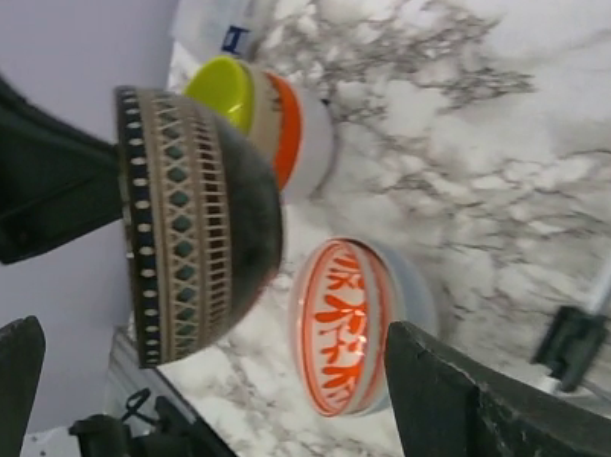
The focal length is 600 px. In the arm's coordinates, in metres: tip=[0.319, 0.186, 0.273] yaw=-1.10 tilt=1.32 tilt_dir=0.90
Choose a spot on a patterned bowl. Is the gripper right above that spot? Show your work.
Patterned bowl: pixel (201, 200)
Where the gripper would land: (598, 345)
Offset right in the picture ≈ -0.036 m
Offset up in the picture ≈ 0.046 m
Picture right, in the arm's axes = (cos(yaw), sin(yaw)) = (cos(-1.10), sin(-1.10)) = (0.454, -0.891)
Picture up, in the arm's axes = (-sin(yaw), cos(yaw)) = (0.891, 0.454)
Move = offset right × picture right + offset up × picture up = -0.036 × (0.454, -0.891) + 0.046 × (0.891, 0.454) = (0.025, 0.053) m
New position = tip + move = (0.319, 0.186) + (0.025, 0.053) = (0.344, 0.239) m
Distance to move = √(0.025² + 0.053²) = 0.059 m
Lined up (within 0.02 m)? 0.059 ≥ 0.02, so no
